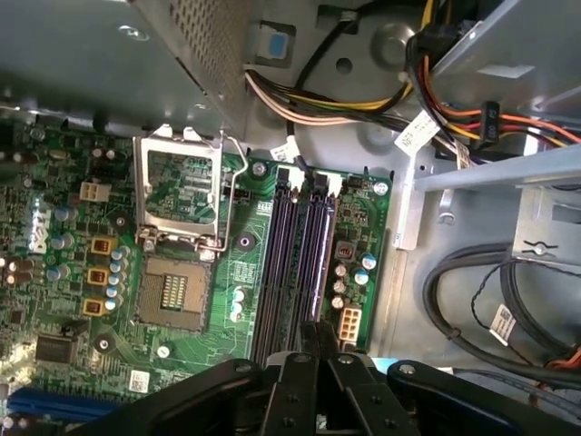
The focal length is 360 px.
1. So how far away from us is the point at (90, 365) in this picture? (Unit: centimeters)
21.6
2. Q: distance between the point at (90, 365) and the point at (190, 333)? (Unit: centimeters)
6.5
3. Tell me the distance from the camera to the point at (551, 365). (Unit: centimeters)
20.5
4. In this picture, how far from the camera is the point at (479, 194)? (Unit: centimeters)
22.4
